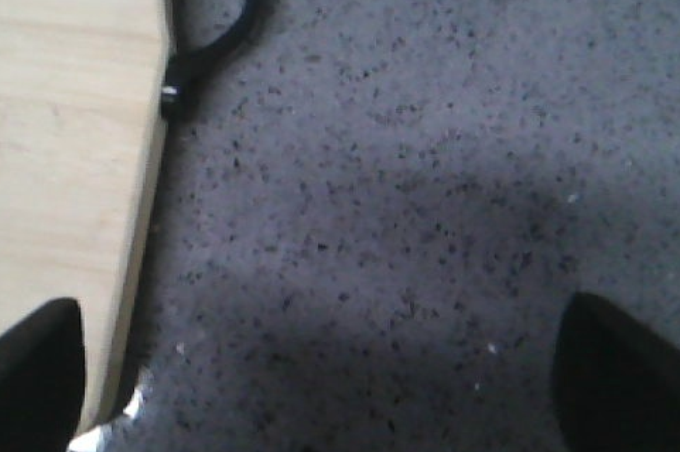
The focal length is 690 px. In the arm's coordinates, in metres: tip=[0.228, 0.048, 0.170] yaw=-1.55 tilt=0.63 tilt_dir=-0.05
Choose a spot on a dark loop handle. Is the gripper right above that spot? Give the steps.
Dark loop handle: at (187, 67)
Going straight down, the gripper lands at: (325, 345)
Error right in the picture ≈ -0.034 m
Error up in the picture ≈ 0.070 m
Picture right, in the arm's axes = (cos(yaw), sin(yaw)) = (cos(-1.55), sin(-1.55)) = (0.021, -1.000)
Picture up, in the arm's axes = (-sin(yaw), cos(yaw)) = (1.000, 0.021)
Move = error right × picture right + error up × picture up = -0.034 × (0.021, -1.000) + 0.070 × (1.000, 0.021) = (0.069, 0.035) m
Goal = tip + move = (0.228, 0.048) + (0.069, 0.035) = (0.297, 0.083) m
Distance to move = √(0.069² + 0.035²) = 0.077 m
Lined up (within 0.02 m)? 0.077 ≥ 0.02, so no
